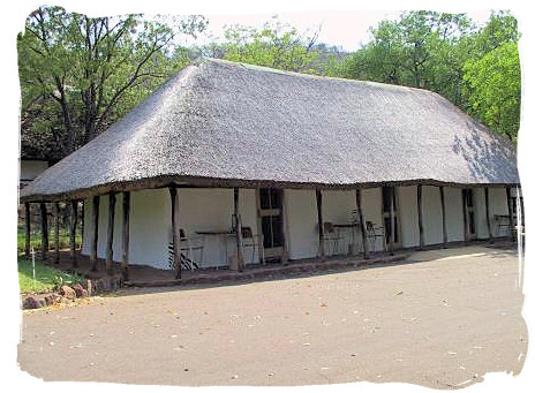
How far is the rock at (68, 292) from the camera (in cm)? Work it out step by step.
Opposite edges: (60, 292), (75, 292)
Real span ~ 24.4 cm
Apparent span = 75 - 60 = 15 px
Focal length ~ 570 px
Depth = focal length * real span / apparent span = 570 * 24.4 / 15 = 927.2 cm
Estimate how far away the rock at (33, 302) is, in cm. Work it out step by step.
Opposite edges: (22, 302), (45, 301)
Real span ~ 33.2 cm
Apparent span = sqrt((45 - 22)**2 + (302 - 301)**2) = 23 px
Depth = focal length * real span / apparent span = 570 * 33.2 / 23 = 822.8 cm
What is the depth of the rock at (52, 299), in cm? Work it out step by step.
Opposite edges: (44, 298), (61, 298)
Real span ~ 25.5 cm
Apparent span = 61 - 44 = 17 px
Depth = focal length * real span / apparent span = 570 * 25.5 / 17 = 855.0 cm
